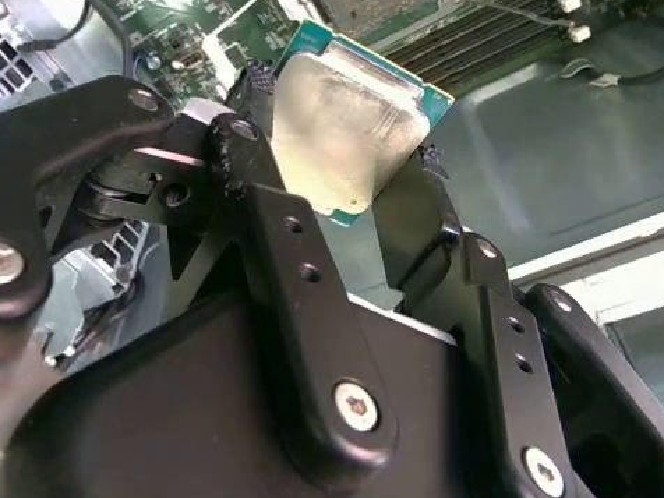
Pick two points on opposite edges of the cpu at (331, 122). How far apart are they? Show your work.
Real size ≈ 4.1 cm
Edge pixels: (272, 88), (402, 164)
Size in pixels = √((402 − 272)² + (164 − 88)²) = 151 px
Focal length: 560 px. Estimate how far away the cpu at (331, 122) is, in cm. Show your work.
Depth = focal length × real size ÷ size in pixels = 560 × 4.1 ÷ 151 = 15.2 cm
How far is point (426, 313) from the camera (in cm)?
11.3
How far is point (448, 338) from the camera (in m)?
0.093
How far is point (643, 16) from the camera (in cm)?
30.0
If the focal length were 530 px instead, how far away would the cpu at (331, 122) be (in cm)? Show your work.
Depth = focal length × real size ÷ size in pixels = 530 × 4.1 ÷ 151 = 14.4 cm
